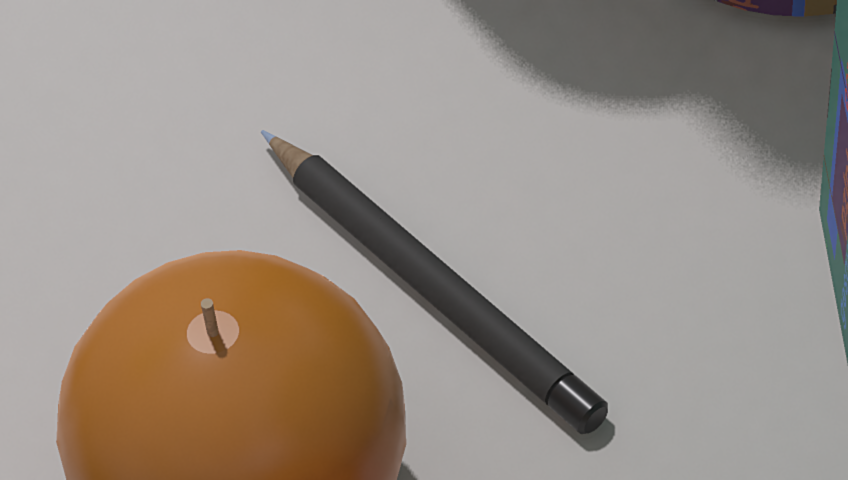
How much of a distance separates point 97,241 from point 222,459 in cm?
12.8

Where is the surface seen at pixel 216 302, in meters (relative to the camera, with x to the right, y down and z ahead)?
(-0.043, 0.013, 0.582)

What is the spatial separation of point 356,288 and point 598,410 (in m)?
0.07

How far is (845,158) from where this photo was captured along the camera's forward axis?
2.033ft

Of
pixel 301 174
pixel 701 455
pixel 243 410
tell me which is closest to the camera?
pixel 243 410

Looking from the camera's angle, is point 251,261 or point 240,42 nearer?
point 251,261

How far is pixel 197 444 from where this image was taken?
567 mm

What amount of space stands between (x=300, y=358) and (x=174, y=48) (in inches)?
6.47

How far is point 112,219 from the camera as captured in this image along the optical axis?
68.5 centimetres

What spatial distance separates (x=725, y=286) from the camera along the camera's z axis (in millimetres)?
661

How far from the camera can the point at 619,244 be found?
0.67 metres

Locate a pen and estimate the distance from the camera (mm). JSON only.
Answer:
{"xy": [443, 288], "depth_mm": 655}

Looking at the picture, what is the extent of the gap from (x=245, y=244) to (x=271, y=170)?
0.02 metres

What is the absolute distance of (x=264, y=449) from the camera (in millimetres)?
568

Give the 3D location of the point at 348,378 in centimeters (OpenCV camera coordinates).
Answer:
(-1.6, 2.9, 58.0)

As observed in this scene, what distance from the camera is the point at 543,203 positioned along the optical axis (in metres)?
0.68

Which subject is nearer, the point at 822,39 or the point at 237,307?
the point at 237,307

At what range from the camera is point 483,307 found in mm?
650
